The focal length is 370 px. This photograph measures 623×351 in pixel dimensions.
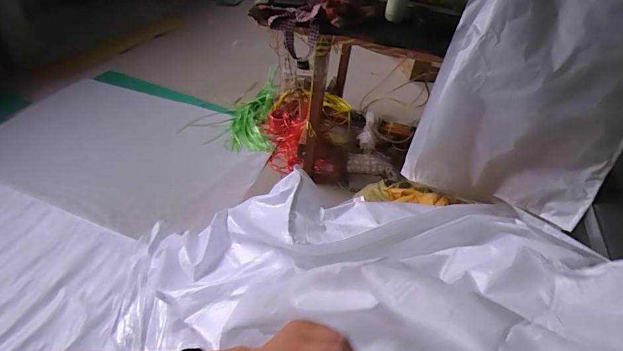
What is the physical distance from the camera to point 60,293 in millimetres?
1296

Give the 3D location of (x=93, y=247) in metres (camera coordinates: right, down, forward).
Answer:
(-0.809, 0.266, 1.367)

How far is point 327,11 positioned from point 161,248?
947 mm

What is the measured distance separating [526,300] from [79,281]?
1.402 meters

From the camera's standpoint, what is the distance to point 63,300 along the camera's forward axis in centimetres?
128.3

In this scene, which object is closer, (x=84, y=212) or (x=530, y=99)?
(x=530, y=99)

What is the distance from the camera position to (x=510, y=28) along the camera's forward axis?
3.390 feet

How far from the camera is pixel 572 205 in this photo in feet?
3.661

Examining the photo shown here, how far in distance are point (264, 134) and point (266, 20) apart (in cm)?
82.5

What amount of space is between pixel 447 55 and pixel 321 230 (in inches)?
26.96

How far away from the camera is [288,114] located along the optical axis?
6.346 ft

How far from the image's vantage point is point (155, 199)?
5.661ft

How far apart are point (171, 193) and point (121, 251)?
44.7cm

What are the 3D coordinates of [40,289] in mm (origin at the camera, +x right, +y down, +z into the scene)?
(-954, 399, 1297)

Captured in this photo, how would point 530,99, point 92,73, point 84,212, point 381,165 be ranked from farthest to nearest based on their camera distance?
point 92,73 > point 381,165 > point 84,212 > point 530,99

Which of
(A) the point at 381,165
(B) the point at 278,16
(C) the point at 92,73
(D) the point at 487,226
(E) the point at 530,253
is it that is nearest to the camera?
(E) the point at 530,253

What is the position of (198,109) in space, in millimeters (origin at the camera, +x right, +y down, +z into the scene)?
(-651, -377, 2112)

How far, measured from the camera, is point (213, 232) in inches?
47.89

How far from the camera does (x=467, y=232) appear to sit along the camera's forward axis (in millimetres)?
760

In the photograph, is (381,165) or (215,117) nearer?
(381,165)

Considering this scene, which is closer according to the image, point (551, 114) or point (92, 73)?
point (551, 114)

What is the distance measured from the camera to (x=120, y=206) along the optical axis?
5.558 feet

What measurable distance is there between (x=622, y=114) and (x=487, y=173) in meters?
0.378
